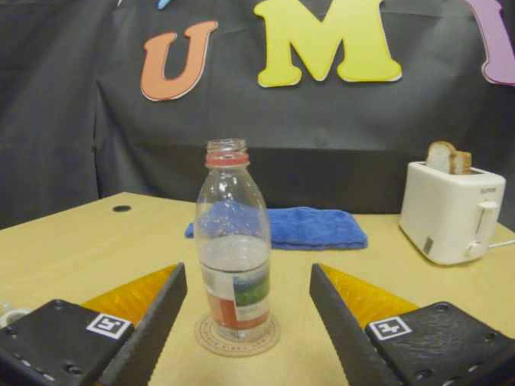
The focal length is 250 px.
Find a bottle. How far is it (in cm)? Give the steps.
Location: (231, 227)
Endpoints: (194, 240), (269, 240)
Size in pixels = 269 − 194 = 75 px
Real size ≈ 5.4 cm
Depth = focal length × real size / size in pixels = 250 × 5.4 / 75 = 18.0 cm
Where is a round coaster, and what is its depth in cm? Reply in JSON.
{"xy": [245, 351], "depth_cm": 18.3}
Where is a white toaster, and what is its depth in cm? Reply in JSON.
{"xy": [452, 202], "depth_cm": 28.0}
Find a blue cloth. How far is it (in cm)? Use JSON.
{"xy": [306, 229], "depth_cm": 43.7}
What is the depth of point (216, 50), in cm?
64.4
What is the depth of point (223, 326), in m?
0.192
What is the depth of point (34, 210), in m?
0.748
